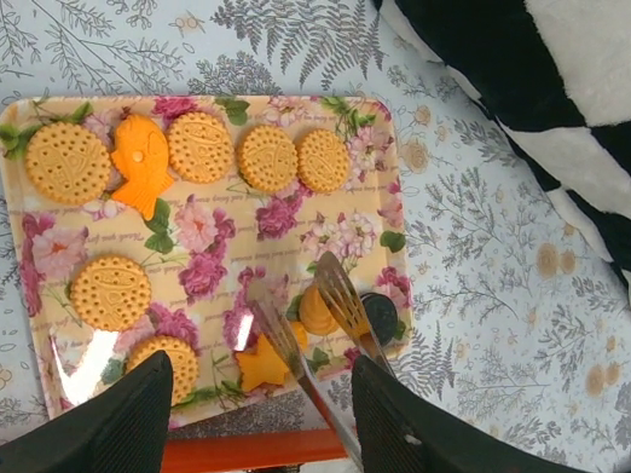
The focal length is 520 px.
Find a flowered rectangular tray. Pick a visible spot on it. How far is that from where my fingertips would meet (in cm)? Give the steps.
Where the fingertips would meet: pixel (263, 361), depth ≈ 14.9 cm
Flowered rectangular tray: pixel (231, 235), depth ≈ 37.2 cm
Forward = object depth - fingertip depth = 37.2 - 14.9 = 22.3 cm
Right of the fingertips ≈ -2.6 cm
Down from the fingertips ≈ -6.2 cm
Straight-line distance = sqrt(forward^2 + right^2 + down^2) = sqrt(22.3^2 + (-2.6)^2 + (-6.2)^2) = 23.3 cm
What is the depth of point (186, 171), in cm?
34.5
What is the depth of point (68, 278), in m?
0.320
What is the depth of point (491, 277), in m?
0.525
